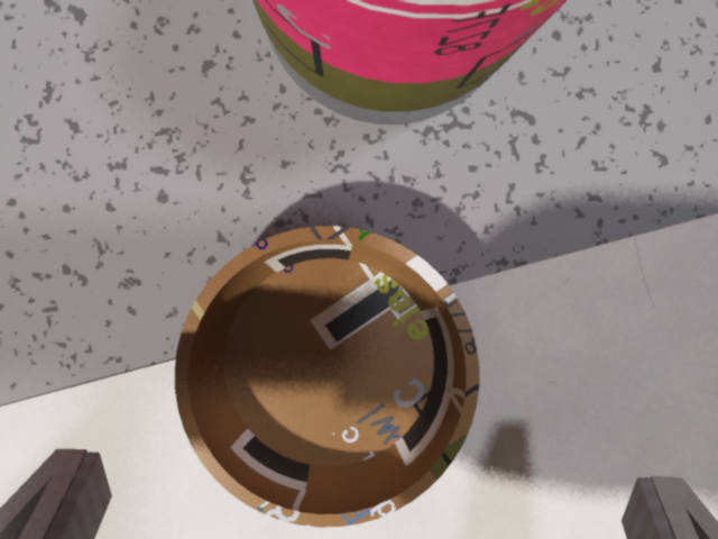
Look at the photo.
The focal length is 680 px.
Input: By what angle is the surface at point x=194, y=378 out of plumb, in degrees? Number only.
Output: 8
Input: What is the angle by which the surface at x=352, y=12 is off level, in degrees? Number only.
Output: 90
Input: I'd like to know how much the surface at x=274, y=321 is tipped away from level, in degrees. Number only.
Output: 0
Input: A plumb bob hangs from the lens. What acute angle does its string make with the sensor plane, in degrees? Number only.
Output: 86
